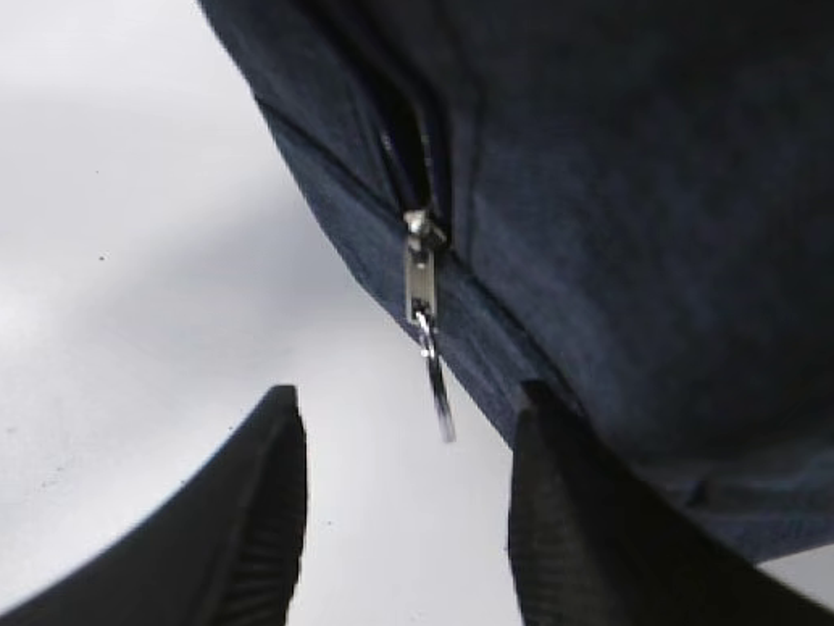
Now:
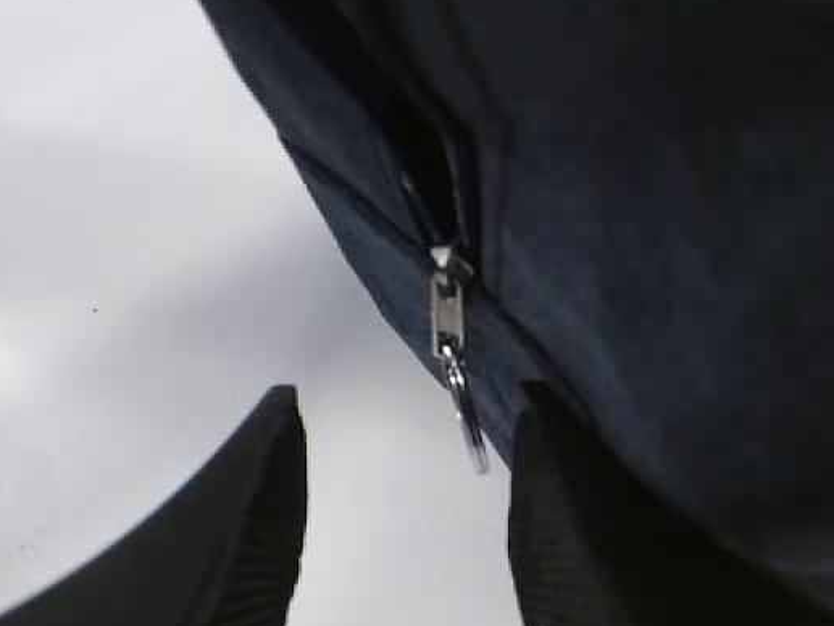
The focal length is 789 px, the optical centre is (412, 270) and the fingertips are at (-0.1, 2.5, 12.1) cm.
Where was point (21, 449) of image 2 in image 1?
[36, 393]
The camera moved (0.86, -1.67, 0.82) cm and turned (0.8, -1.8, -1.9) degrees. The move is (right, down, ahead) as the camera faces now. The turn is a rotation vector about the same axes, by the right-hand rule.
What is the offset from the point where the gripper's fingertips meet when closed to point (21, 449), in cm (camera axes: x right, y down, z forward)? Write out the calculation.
In image 1: (36, 393)
Lens distortion: small
Corrected for the turn = (36, 393) rotated by (-0.8, 1.8, 1.9) degrees = (61, 390)
Parallax in y = 390 - 449 = -59 px
Pixels from centre = 390 - 270 = 120 px
Depth = (focal length × move down - pixels from centre × move ahead) / parallax = (789 × (-1.67) - 120 × 0.82) / (-59) = (-1317.63 - 98.4) / (-59) = -1416.03 / (-59) = 24.0 cm
Right of the camera ≈ -11.8 cm
Down from the camera ≈ 5.4 cm
From the fingertips = (right, down, depth) - fingertips = (-11.8, 5.4, 24.0) - (-0.1, 2.5, 12.1) = (-11.7, 2.9, 11.9) cm
Would the fingertips close on that exact spot? no
